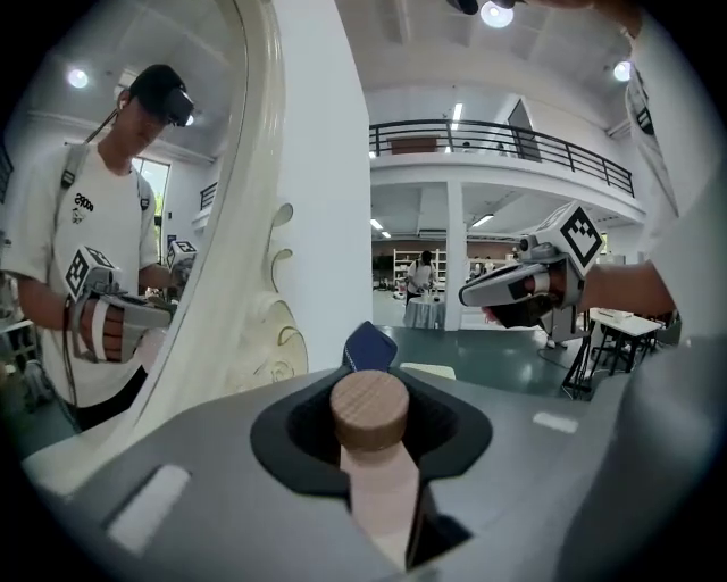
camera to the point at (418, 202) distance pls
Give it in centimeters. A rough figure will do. 316
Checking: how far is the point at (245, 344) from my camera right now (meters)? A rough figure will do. 0.16
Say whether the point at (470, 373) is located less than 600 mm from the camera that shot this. No.
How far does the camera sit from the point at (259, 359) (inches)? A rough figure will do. 7
